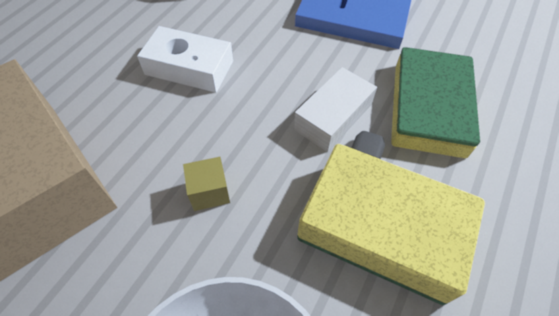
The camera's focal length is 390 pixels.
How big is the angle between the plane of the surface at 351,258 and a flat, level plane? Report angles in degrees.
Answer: 89 degrees
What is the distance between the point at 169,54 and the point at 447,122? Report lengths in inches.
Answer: 9.9 inches
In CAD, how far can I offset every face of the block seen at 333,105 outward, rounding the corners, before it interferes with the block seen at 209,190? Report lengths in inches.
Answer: 2.9 inches
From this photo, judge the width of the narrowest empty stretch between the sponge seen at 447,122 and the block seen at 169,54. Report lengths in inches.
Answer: 6.3 inches
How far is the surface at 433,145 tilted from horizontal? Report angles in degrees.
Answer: 89 degrees
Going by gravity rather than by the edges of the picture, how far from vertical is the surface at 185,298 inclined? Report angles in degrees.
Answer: 13 degrees
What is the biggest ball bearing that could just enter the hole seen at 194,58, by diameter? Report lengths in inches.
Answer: 0.3 inches
